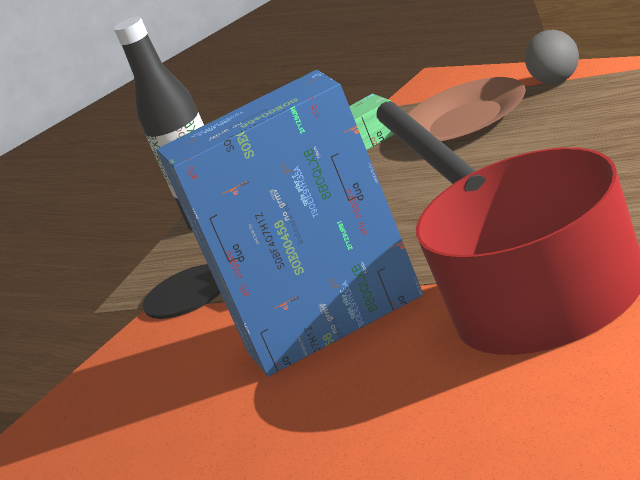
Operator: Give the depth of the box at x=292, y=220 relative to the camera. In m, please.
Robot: 1.48m
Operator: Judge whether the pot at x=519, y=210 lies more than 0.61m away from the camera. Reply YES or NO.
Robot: YES
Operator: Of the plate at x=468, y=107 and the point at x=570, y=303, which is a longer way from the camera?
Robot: the plate at x=468, y=107
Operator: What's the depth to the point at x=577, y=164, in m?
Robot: 1.47m
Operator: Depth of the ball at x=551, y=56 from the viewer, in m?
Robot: 1.81m
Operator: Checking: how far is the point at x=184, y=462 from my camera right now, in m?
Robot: 1.44m
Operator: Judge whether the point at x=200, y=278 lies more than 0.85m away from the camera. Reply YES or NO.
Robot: YES
